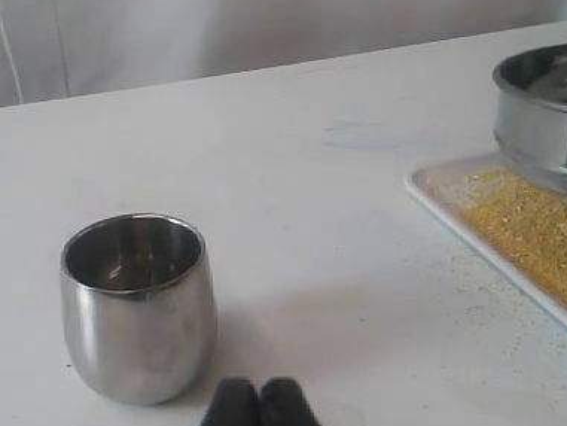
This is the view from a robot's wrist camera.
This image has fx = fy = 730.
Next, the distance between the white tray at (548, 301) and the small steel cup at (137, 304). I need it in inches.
Approximately 9.4 inches
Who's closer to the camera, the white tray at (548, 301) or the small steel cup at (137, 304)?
The small steel cup
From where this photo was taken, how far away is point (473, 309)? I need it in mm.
Approximately 421 millimetres
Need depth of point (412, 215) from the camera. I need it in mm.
Approximately 515 millimetres
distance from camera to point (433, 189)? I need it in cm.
Approximately 54.7 centimetres
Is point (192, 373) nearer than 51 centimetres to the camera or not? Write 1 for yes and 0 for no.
1
